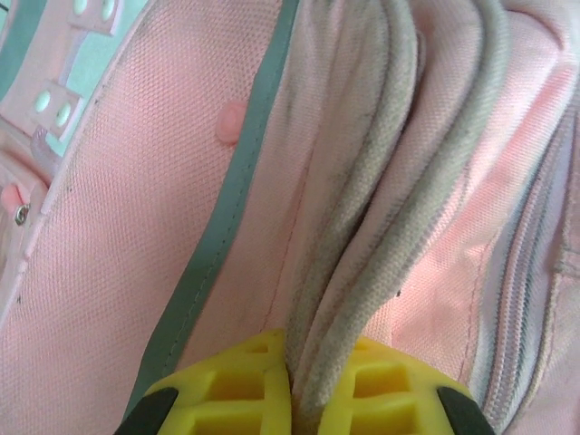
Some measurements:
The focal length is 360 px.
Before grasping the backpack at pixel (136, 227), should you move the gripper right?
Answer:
no
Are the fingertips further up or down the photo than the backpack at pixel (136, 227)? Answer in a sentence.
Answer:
The fingertips are further down in the photo.
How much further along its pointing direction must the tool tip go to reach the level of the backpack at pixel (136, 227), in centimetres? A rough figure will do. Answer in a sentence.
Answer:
Measured along the approach axis, the fingertips are short of the backpack at pixel (136, 227) by 4 centimetres.
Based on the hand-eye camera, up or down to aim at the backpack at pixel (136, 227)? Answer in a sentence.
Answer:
For the jaws to point directly at the backpack at pixel (136, 227), the camera frame direction is up.
